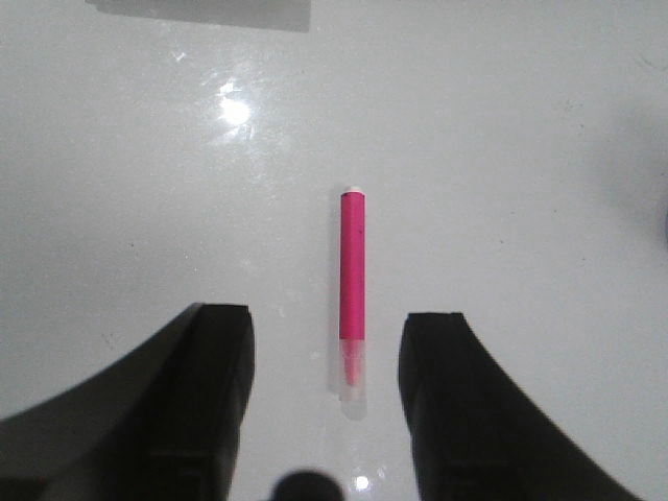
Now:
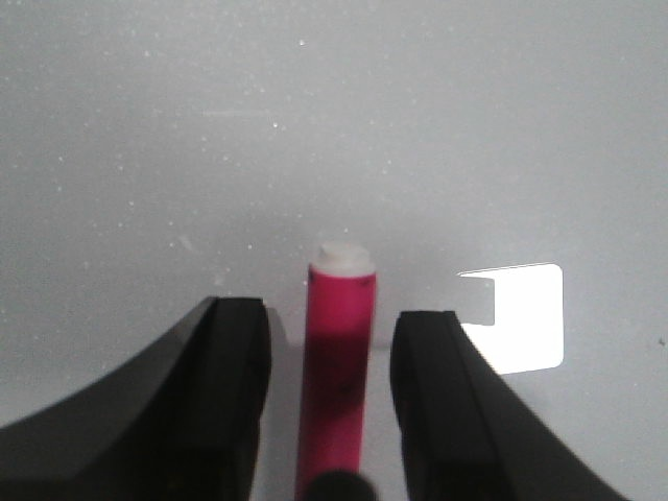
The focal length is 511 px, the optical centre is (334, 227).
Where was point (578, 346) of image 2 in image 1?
[469, 246]
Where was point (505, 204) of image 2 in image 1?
[436, 192]
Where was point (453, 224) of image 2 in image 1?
[417, 198]
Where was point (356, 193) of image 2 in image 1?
[382, 185]
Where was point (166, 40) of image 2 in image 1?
[321, 136]
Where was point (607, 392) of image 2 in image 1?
[483, 267]
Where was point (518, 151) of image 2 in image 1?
[439, 174]
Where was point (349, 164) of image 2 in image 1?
[379, 176]
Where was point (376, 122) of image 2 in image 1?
[389, 163]
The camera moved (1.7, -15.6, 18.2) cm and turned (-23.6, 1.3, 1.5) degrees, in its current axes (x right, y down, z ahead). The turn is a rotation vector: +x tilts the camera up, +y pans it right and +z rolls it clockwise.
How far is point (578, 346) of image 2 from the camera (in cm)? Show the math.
In image 1: (469, 246)
Lens distortion: small
Without the rotation = (469, 246) rotated by (23.6, -1.3, -1.5) degrees = (464, 23)
Parallax in y = 23 - 346 = -323 px
Pixels from centre = 23 - 227 = -204 px
Depth = (focal length · move down - pixels from centre · move ahead) / parallax = (511 · (-15.6) - (-204) · 18.2) / (-323) = (-7971.6 - (-3712.8)) / (-323) = -4258.8 / (-323) = 13.2 cm
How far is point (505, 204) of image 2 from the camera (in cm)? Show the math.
In image 1: (436, 192)
Lens distortion: small
Without the rotation = (436, 192) rotated by (23.6, -1.3, -1.5) degrees = (432, -42)
Parallax in y = -42 - 204 = -246 px
Pixels from centre = -42 - 227 = -269 px
Depth = (focal length · move down - pixels from centre · move ahead) / parallax = (511 · (-15.6) - (-269) · 18.2) / (-246) = (-7971.6 - (-4895.8)) / (-246) = -3075.8 / (-246) = 12.5 cm
